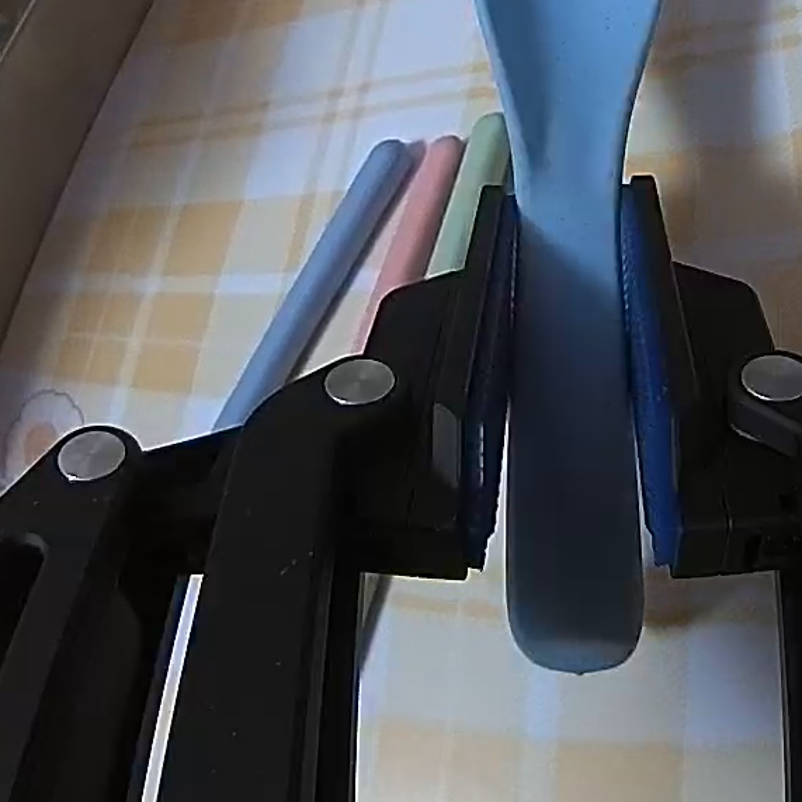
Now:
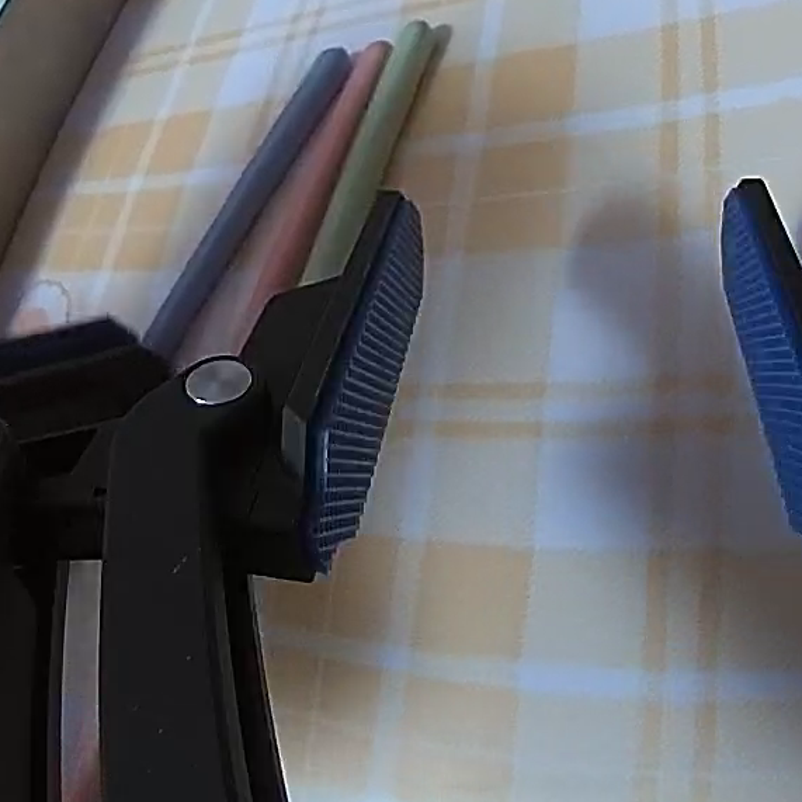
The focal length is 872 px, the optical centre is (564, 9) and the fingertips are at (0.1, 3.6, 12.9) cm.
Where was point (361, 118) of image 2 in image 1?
[439, 227]
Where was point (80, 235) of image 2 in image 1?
[88, 340]
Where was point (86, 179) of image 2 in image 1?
[90, 271]
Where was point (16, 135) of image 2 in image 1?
[5, 214]
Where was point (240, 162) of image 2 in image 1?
[285, 271]
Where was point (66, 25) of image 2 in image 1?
[60, 83]
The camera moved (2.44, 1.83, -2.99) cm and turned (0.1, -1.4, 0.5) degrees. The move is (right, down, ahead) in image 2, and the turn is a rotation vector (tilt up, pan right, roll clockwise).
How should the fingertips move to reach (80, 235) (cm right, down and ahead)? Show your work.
Same point in image 1: (88, 340)
Lens distortion: too large to triangulate
Depth by eye: about 20.6 cm
Right of the camera: about -13.2 cm
Down from the camera: about 6.2 cm
From the fingertips = (right, down, depth) - fingertips = (-13.2, 6.2, 20.6) - (0.1, 3.6, 12.9) = (-13.3, 2.6, 7.7) cm
Between the fingers? no
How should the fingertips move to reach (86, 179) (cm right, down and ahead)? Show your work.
Same point in image 1: (90, 271)
Lens distortion: too large to triangulate
Depth by eye: about 22.1 cm
Right of the camera: about -13.8 cm
Down from the camera: about 4.9 cm
From the fingertips = (right, down, depth) - fingertips = (-13.8, 4.9, 22.1) - (0.1, 3.6, 12.9) = (-13.9, 1.3, 9.2) cm
Between the fingers? no
